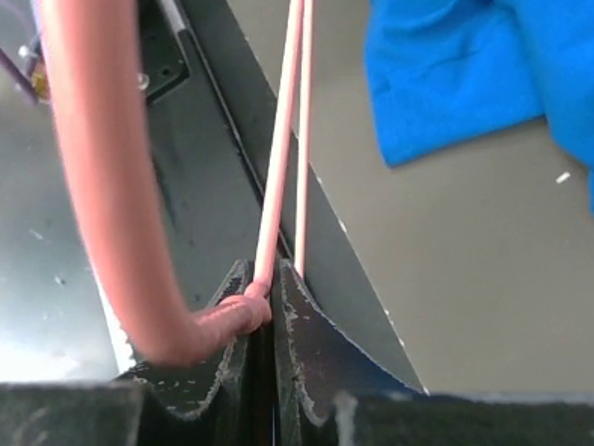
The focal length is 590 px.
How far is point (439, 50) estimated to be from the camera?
0.347 metres

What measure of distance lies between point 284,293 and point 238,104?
1.051 feet

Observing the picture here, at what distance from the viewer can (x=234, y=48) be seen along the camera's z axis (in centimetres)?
43.7

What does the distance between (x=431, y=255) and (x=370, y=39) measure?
0.141 metres

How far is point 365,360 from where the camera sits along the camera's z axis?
87 millimetres

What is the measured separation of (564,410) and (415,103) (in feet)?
1.093

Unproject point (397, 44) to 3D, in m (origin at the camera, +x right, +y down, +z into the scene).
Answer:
(0.061, -0.108, 0.354)

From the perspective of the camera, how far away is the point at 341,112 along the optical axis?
38.2 cm

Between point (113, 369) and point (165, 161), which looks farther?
point (165, 161)

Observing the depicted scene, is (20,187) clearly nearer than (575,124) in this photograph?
No

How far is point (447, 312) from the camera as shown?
31.9 cm

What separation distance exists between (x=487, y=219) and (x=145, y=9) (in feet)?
1.036

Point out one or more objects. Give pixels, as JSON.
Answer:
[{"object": "thin pink wire hanger", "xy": [85, 51]}]

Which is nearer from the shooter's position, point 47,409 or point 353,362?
point 47,409

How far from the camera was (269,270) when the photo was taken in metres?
0.129

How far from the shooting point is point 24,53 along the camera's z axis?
0.514 meters

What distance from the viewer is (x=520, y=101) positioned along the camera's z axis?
32.5 centimetres

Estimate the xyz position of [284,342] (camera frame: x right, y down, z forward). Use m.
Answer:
(-0.002, 0.019, 0.095)
